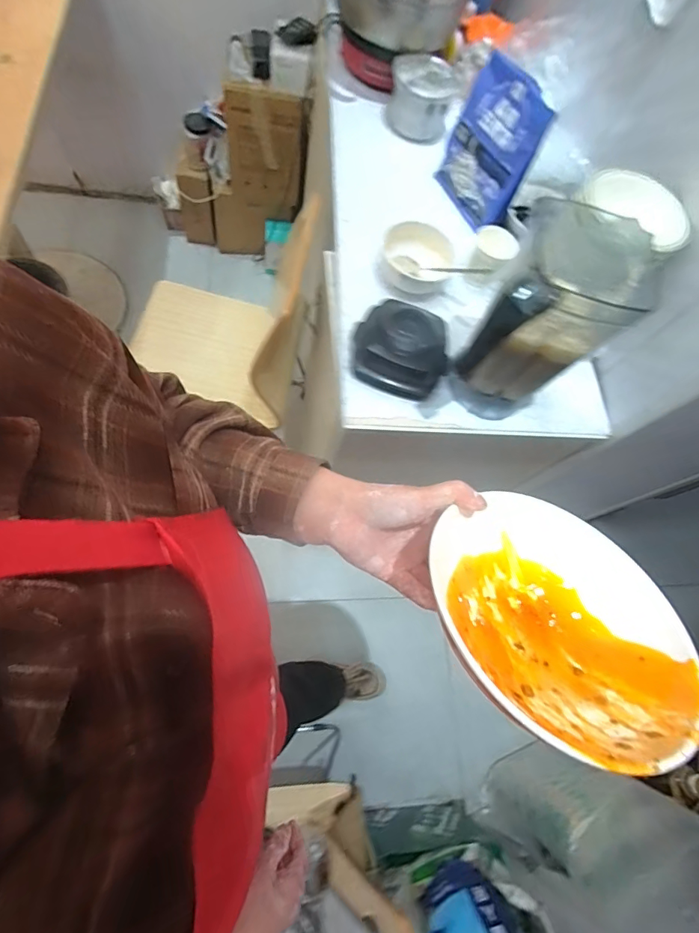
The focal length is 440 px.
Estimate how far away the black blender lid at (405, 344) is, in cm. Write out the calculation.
Edges: (400, 301), (400, 398)
True span ≈ 14.8 cm
Span in the image = 398 - 301 = 97 px
Depth = focal length × true span / span in the image = 440 × 14.8 / 97 = 67.1 cm
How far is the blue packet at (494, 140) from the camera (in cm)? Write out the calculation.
Edges: (528, 73), (460, 211)
True span ≈ 27.8 cm
Span in the image = √((528 - 460)² + (211 - 73)²) = 154 px
Depth = focal length × true span / span in the image = 440 × 27.8 / 154 = 79.4 cm
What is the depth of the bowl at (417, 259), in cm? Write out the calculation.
Edges: (379, 259), (454, 259)
True span ≈ 12.9 cm
Span in the image = 454 - 379 = 75 px
Depth = focal length × true span / span in the image = 440 × 12.9 / 75 = 75.7 cm
